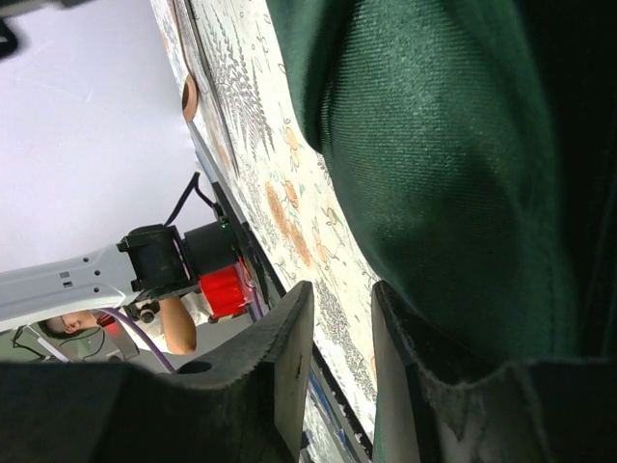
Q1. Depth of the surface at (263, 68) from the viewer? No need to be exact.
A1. 0.20 m

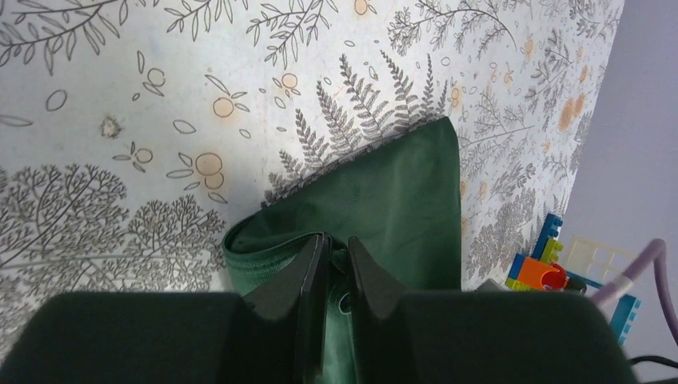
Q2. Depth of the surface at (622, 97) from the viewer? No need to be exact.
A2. 0.50 m

